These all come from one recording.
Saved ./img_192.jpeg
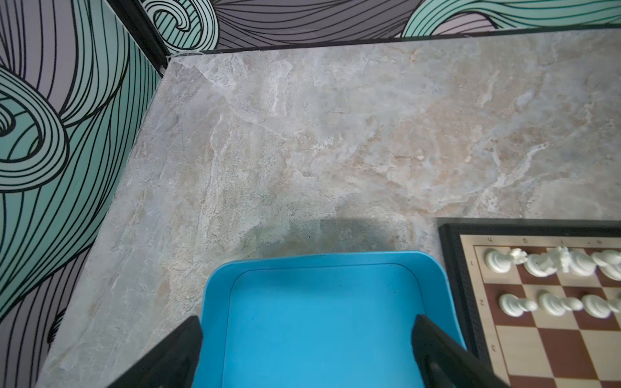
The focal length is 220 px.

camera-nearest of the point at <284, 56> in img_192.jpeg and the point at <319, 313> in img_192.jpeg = the point at <319, 313> in img_192.jpeg
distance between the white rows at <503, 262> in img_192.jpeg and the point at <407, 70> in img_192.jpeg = 27.4 centimeters
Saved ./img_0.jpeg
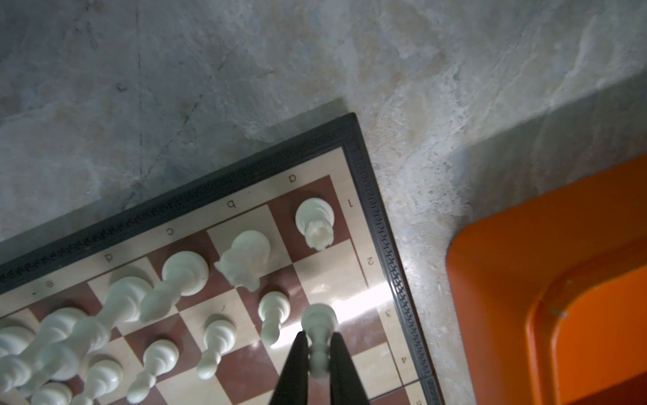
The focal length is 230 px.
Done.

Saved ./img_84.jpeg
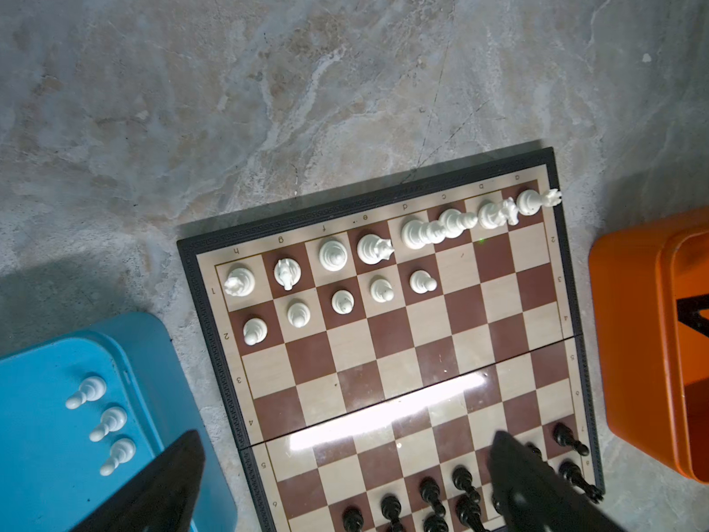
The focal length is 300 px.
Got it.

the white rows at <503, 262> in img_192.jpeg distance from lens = 18.6 centimeters
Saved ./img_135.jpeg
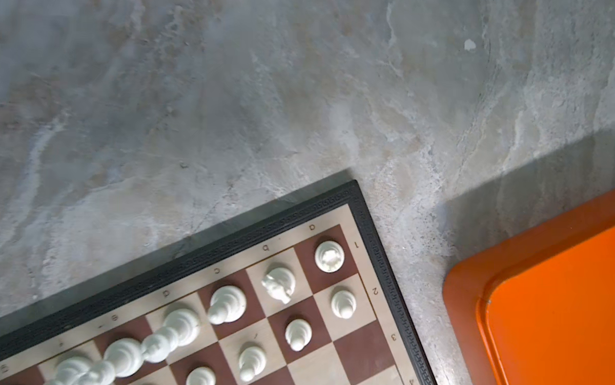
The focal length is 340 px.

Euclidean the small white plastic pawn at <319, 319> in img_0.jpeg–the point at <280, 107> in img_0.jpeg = 9.3 centimeters
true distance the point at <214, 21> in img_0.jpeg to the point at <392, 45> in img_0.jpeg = 8.3 centimeters
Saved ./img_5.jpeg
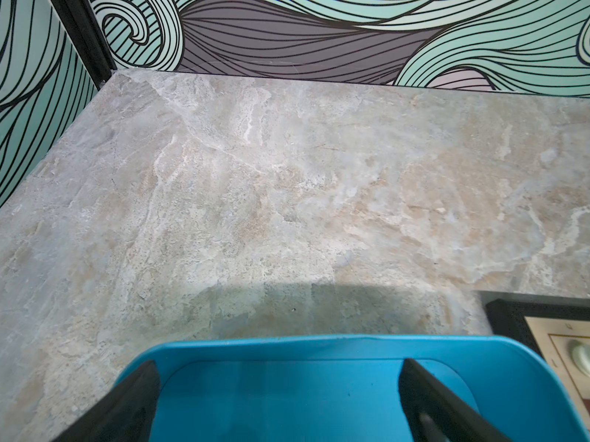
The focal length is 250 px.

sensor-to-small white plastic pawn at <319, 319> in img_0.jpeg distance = 9.3 centimeters
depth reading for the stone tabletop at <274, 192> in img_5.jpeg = 23.5 centimeters
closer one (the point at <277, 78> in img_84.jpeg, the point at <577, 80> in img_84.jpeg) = the point at <277, 78> in img_84.jpeg
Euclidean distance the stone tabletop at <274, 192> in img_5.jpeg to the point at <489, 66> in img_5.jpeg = 39.8 centimeters
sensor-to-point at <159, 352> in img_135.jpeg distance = 20.1 centimeters
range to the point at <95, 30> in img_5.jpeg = 33.5 centimeters
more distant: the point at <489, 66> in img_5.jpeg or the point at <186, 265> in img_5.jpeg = the point at <489, 66> in img_5.jpeg
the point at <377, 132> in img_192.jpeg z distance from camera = 28.8 centimeters
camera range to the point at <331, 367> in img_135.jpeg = 21.1 centimeters
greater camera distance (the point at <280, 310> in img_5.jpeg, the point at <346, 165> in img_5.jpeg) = the point at <346, 165> in img_5.jpeg
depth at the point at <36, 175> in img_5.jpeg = 22.1 centimeters
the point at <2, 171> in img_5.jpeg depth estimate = 24.5 centimeters
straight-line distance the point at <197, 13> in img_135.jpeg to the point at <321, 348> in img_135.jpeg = 21.1 centimeters
